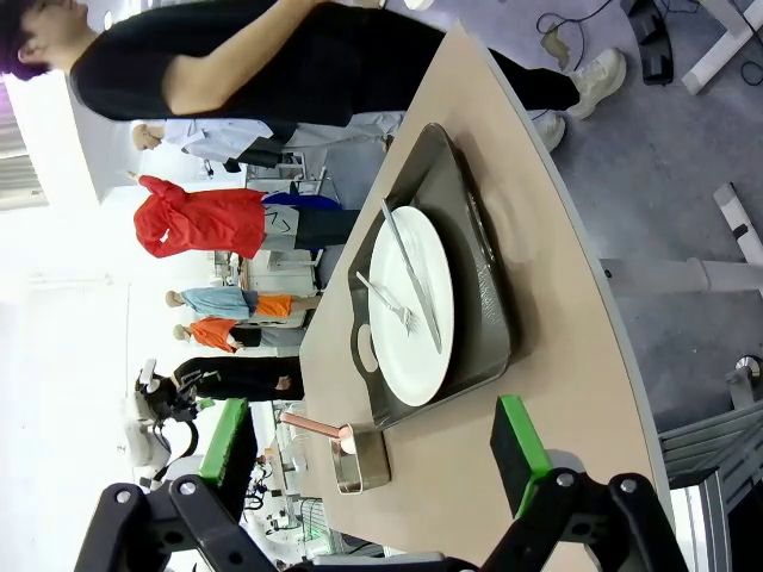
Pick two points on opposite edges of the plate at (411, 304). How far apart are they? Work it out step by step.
Actual size ~ 25.2 cm
Edge pixels: (400, 208), (421, 404)
Apparent size = sqrt((421 - 400)**2 + (404 - 208)**2) = 197 px
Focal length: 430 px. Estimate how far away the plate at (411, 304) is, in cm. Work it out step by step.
Depth = focal length * actual size / apparent size = 430 * 25.2 / 197 = 55.0 cm
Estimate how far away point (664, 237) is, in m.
1.039
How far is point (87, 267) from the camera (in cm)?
395.3
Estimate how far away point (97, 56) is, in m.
0.634
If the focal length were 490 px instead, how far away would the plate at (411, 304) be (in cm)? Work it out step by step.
Depth = focal length * actual size / apparent size = 490 * 25.2 / 197 = 62.7 cm
